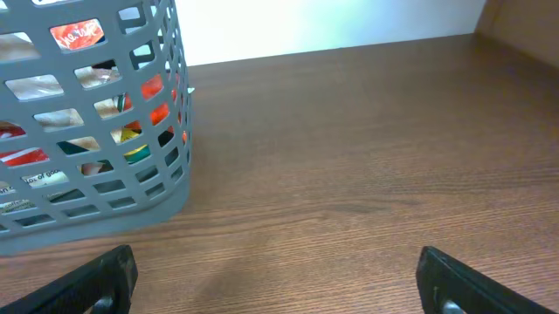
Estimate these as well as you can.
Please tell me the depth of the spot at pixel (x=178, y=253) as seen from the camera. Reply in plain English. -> The spot at pixel (x=178, y=253) sits 262 millimetres from the camera.
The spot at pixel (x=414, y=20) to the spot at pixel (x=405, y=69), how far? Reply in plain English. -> The Euclidean distance from the spot at pixel (x=414, y=20) to the spot at pixel (x=405, y=69) measures 164 millimetres.
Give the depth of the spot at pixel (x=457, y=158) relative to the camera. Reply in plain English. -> The spot at pixel (x=457, y=158) is at a depth of 334 millimetres.
